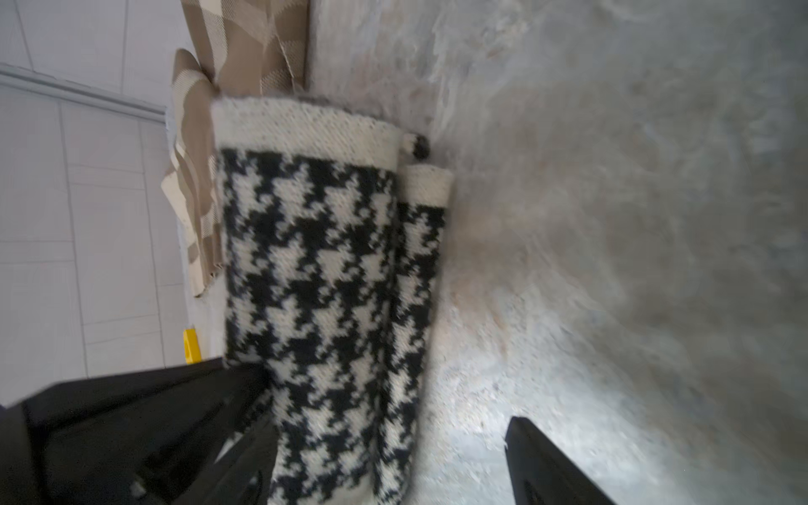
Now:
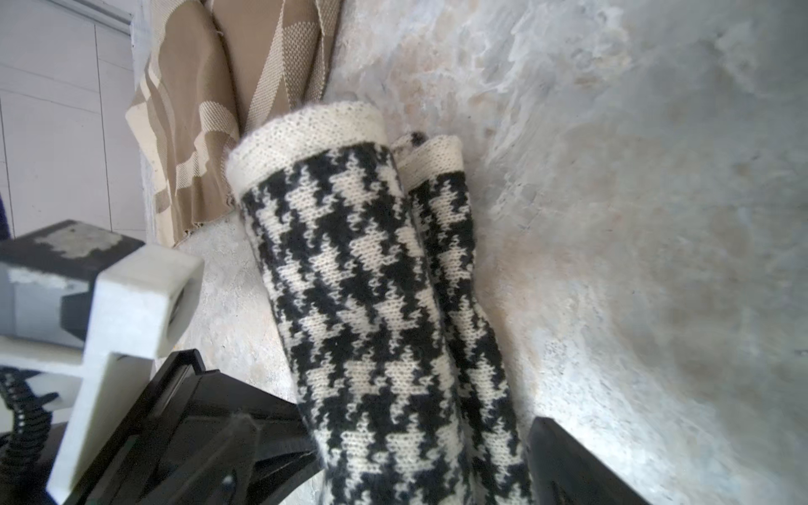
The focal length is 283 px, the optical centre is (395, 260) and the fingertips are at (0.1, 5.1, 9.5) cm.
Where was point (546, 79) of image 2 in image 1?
[465, 60]
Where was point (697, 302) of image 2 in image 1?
[630, 224]
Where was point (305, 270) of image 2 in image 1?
[260, 255]
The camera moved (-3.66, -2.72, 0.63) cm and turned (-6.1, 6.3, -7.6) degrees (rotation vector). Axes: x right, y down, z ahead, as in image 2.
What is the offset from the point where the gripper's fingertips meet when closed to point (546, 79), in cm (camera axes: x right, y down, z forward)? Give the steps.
In image 1: (465, 60)
Lens distortion: small
Corrected for the turn = (465, 60) rotated by (6.1, -6.3, 7.6) degrees = (466, 28)
Disparity in x = 466 - 546 = -80 px
Pixels from centre = 466 - 395 = 71 px
Depth = (focal length * move right - pixels from centre * move ahead) / disparity = (283 * (-3.66) - 71 * 0.63) / (-80) = (-1035.78 - 44.73) / (-80) = -1080.51 / (-80) = 13.5 cm
Right of the camera ~ 7.3 cm
Down from the camera ~ -8.1 cm
From the fingertips = (right, down, depth) - fingertips = (7.3, -8.1, 13.5) - (0.1, 5.1, 9.5) = (7.2, -13.2, 4.0) cm
If I closed now, would that point be between the fingertips? no
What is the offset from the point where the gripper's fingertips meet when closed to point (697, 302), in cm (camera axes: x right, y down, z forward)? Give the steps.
In image 1: (630, 224)
Lens distortion: small
Corrected for the turn = (630, 224) rotated by (6.1, -6.3, 7.6) degrees = (589, 225)
Disparity in x = 589 - 697 = -108 px
Pixels from centre = 589 - 395 = 194 px
Depth = (focal length * move right - pixels from centre * move ahead) / disparity = (283 * (-3.66) - 194 * 0.63) / (-108) = (-1035.78 - 122.22) / (-108) = -1158 / (-108) = 10.7 cm
Right of the camera = (x - centre x) * depth / focal length = (697 - 395) * 10.7 / 283 = 11.4 cm
Down from the camera = (y - centre y) * depth / focal length = (302 - 260) * 10.7 / 283 = 1.6 cm
From the fingertips = (right, down, depth) - fingertips = (11.4, 1.6, 10.7) - (0.1, 5.1, 9.5) = (11.3, -3.5, 1.2) cm
If I closed now, would that point be between the fingertips? no
